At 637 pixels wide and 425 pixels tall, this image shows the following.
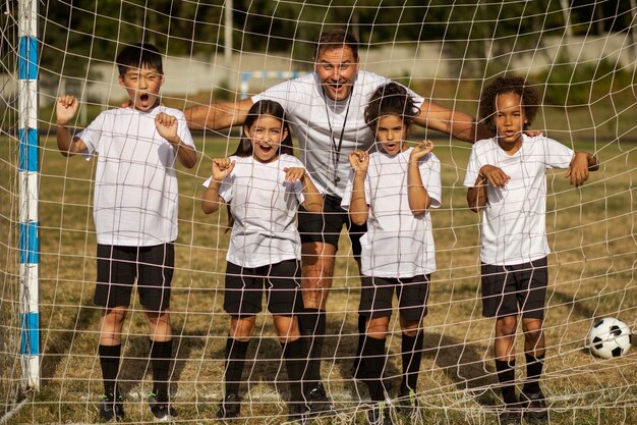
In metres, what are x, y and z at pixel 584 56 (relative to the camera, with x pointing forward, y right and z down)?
(27.02, 7.55, -4.42)

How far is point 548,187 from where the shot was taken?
13.2 metres

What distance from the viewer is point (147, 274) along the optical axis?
4.43 metres

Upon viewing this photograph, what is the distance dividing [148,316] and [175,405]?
19.9 inches

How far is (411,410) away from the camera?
14.8 ft

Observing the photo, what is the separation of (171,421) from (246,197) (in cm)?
109

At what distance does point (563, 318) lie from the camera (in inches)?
255

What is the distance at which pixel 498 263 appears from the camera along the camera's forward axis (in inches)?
175

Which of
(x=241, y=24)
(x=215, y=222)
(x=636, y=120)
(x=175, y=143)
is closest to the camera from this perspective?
(x=175, y=143)

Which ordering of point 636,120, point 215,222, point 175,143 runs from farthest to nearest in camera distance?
1. point 636,120
2. point 215,222
3. point 175,143

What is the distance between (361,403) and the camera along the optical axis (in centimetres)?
453

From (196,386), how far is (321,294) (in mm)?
838

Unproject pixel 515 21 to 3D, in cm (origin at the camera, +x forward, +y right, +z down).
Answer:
(2953, 610, -590)

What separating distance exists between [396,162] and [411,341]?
0.87 meters

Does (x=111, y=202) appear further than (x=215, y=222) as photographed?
No

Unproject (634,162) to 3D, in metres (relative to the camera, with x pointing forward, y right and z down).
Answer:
(16.55, 5.49, -0.87)

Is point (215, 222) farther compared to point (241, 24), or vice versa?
point (241, 24)

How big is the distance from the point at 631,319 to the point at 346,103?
2.74 metres

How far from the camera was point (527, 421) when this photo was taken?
173 inches

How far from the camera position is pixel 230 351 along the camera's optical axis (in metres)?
4.54

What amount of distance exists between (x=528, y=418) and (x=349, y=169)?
4.83ft

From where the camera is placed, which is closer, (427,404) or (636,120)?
(427,404)

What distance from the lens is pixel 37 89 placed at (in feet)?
15.2
